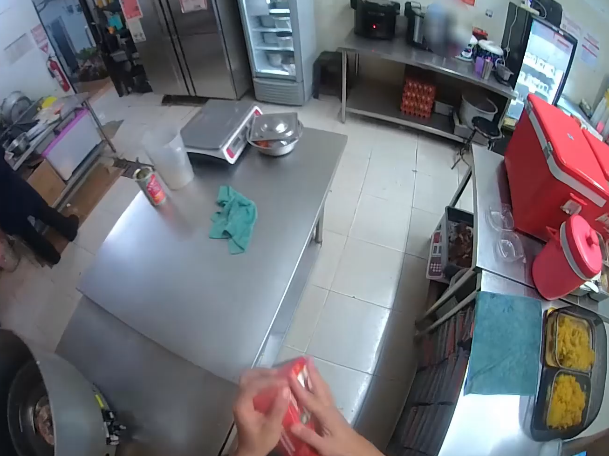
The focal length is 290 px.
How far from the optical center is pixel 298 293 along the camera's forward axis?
1522 millimetres

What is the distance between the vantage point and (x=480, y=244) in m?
0.887

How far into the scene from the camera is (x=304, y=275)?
1580 millimetres

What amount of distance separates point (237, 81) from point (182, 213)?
207.9 cm

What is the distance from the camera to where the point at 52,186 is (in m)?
1.825

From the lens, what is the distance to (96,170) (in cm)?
230.4

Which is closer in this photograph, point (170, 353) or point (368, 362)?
point (170, 353)

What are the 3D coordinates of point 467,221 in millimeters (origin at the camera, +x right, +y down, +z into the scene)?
(944, -39, 1458)

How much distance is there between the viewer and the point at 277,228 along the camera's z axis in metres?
0.873

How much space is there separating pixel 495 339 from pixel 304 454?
70.8cm

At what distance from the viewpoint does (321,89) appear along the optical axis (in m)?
2.794

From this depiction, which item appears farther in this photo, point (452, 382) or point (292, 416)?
point (452, 382)

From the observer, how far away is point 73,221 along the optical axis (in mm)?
1924

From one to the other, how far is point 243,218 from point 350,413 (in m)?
1.149

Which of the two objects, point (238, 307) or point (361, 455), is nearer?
point (361, 455)

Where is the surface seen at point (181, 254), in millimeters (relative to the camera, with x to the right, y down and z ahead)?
(-373, 80, 818)

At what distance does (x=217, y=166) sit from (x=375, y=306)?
3.779 ft

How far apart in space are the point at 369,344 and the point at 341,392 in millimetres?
311

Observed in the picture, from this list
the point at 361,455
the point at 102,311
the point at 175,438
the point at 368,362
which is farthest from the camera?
the point at 368,362

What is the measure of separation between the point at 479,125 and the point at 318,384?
82.75 inches

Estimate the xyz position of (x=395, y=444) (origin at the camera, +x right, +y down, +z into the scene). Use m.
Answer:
(0.420, 0.893, 0.901)

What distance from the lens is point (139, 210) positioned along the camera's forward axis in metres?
0.938

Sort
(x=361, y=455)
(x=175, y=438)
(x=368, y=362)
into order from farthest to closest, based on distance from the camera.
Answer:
(x=368, y=362) > (x=175, y=438) > (x=361, y=455)
